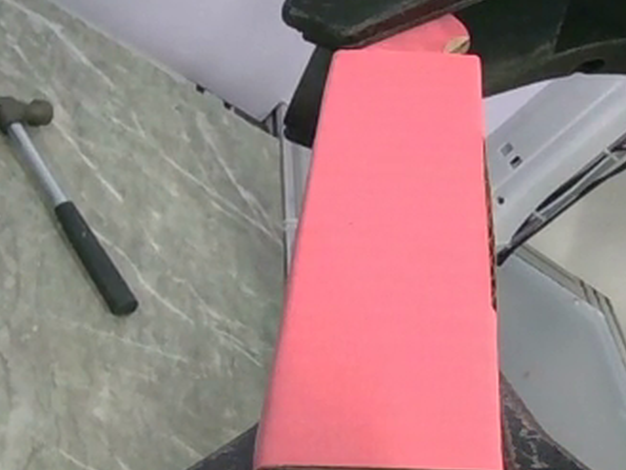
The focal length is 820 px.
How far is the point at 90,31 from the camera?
2.359 feet

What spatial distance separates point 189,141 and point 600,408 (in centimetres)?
53.4

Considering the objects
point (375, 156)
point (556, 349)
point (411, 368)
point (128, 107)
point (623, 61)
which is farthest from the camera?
point (556, 349)

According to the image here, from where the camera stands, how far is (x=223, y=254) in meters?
0.635

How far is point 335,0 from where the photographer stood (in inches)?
5.62

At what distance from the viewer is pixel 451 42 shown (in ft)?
0.488

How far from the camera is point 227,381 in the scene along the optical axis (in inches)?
21.62

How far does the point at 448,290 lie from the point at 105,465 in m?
0.392

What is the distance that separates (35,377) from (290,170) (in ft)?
1.212

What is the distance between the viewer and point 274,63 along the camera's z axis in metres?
0.821

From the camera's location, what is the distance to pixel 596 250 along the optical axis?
1.278 meters

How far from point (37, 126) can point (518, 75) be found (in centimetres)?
47.0

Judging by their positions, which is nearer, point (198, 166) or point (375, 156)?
point (375, 156)

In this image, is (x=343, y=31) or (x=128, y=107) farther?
(x=128, y=107)

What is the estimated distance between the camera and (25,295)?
0.495m

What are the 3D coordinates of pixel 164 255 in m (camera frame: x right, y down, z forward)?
(-0.099, 0.015, 0.592)

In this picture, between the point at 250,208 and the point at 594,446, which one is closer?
the point at 250,208

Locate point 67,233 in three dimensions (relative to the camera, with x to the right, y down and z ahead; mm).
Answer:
(-149, 0, 542)

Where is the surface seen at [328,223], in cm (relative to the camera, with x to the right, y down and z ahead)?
(0.2, -0.1, 10.6)

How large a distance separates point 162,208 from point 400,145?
522 mm

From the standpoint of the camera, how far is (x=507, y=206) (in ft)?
1.743

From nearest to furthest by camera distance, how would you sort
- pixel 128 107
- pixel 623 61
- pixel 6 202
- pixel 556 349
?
pixel 623 61, pixel 6 202, pixel 128 107, pixel 556 349

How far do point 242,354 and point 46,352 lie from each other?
0.460 ft
